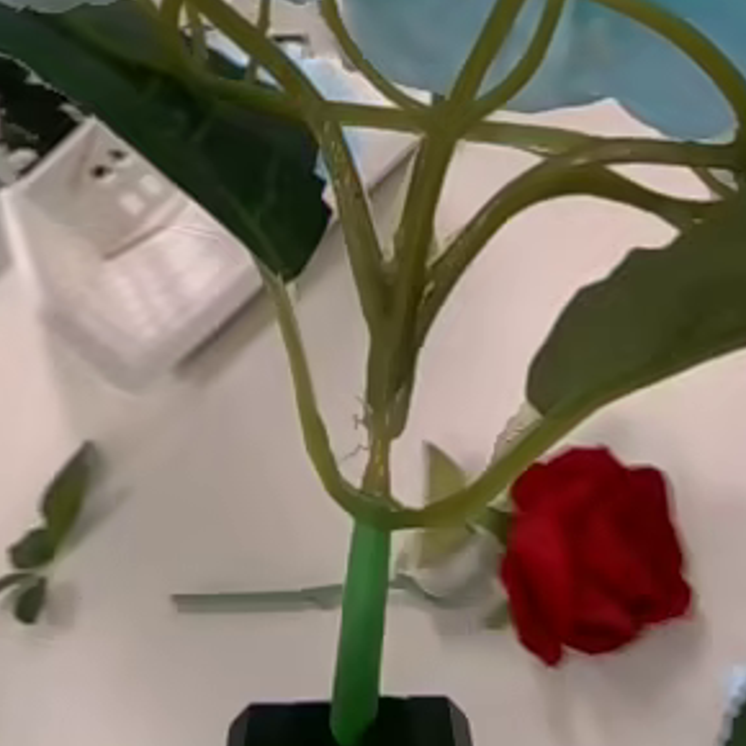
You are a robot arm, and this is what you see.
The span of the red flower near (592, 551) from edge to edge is 8 centimeters.
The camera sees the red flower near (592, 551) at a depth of 39 centimeters.
